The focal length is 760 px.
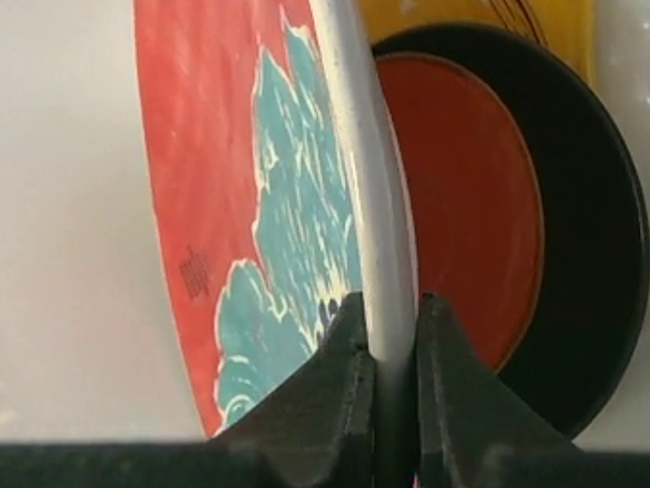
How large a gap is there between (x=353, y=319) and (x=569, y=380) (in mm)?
117

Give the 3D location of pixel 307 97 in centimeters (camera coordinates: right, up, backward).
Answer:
(-0.3, 3.2, -16.4)

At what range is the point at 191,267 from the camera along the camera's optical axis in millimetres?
277

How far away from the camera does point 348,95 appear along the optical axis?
0.106 m

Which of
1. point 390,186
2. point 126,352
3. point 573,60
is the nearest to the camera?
point 390,186

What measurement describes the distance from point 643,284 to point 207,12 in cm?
14.3

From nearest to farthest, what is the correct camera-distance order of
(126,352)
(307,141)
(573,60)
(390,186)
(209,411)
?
(390,186)
(307,141)
(573,60)
(209,411)
(126,352)

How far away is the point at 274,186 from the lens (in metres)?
0.200

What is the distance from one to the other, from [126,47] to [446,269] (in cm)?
22.8

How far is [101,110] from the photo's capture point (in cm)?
35.9

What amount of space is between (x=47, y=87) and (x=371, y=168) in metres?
0.277

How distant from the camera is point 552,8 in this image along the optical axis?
242 millimetres

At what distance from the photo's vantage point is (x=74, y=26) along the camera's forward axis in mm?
356

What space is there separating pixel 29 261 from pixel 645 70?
0.232m

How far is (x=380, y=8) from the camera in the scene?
0.284 m

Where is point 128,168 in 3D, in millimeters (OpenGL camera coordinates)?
(-88, 34, -352)

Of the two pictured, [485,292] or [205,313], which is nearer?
[485,292]

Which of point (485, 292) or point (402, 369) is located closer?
point (402, 369)

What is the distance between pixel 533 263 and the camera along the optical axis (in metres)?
0.217

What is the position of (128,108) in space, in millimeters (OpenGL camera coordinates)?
(-92, 64, -369)

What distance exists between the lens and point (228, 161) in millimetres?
228

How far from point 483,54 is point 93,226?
0.584 ft

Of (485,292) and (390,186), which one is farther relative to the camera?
(485,292)
